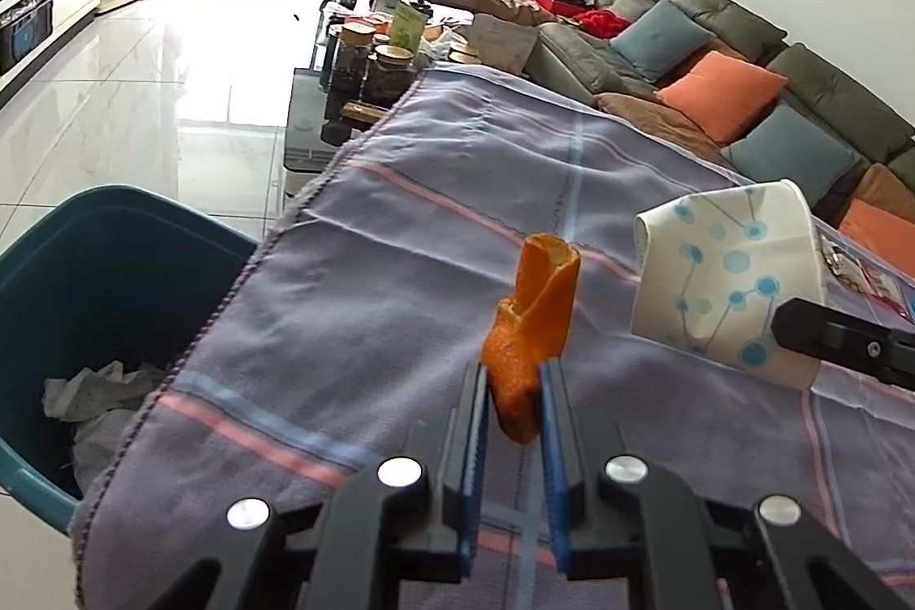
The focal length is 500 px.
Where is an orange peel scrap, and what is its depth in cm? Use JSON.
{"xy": [530, 330], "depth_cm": 13.5}
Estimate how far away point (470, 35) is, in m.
1.036
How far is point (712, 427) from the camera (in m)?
0.199
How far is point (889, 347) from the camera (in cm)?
13.9
